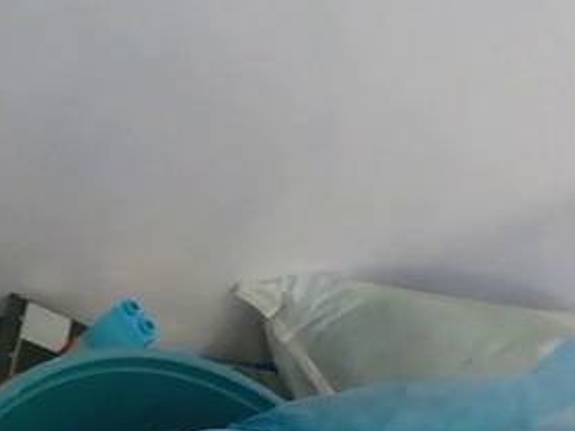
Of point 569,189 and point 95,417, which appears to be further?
point 569,189

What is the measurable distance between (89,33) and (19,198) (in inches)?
5.57

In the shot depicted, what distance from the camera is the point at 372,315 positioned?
0.698m

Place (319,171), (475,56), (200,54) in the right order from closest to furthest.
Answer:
(200,54)
(475,56)
(319,171)

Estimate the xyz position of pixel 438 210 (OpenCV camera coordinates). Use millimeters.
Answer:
(115, -2, 708)

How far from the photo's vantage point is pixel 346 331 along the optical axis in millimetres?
696

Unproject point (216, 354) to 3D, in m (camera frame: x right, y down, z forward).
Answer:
(-0.066, 0.126, 0.794)

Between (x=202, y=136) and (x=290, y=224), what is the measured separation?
0.422 ft

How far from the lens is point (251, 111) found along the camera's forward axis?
1.872 ft

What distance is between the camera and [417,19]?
0.545 metres

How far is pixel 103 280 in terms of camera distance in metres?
0.676

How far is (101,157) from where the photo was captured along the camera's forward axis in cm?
56.7

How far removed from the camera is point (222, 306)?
2.438 feet

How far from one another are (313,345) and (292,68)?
245mm

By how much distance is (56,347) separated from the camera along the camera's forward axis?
2.144 ft

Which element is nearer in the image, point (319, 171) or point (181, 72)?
point (181, 72)

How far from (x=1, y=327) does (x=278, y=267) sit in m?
0.224

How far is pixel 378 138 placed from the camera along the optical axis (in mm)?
624

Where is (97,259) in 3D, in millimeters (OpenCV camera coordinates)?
(-143, 33, 652)

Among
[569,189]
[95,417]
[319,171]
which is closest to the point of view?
[95,417]

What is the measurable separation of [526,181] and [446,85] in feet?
0.484

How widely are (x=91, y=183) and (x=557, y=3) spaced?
30.9 centimetres

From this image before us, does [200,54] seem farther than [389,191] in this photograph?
No
